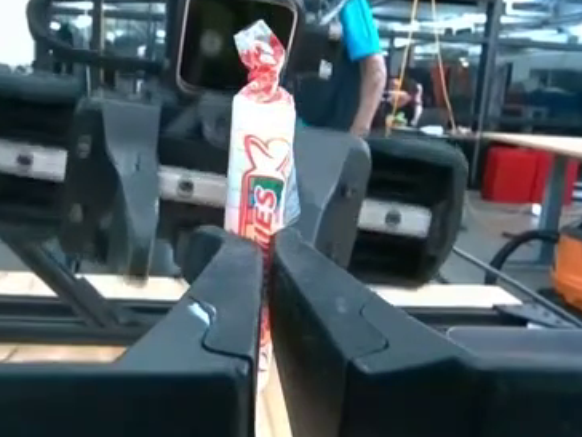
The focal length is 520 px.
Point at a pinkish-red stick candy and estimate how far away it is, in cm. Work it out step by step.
Pixel: (261, 162)
Edges: (231, 132), (293, 135)
Span in the image = √((293 − 231)² + (135 − 132)²) = 62 px
True span ≈ 1.4 cm
Depth = focal length × true span / span in the image = 520 × 1.4 / 62 = 11.7 cm
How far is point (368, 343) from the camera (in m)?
0.06
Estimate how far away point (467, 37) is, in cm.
434.4
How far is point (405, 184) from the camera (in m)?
0.20
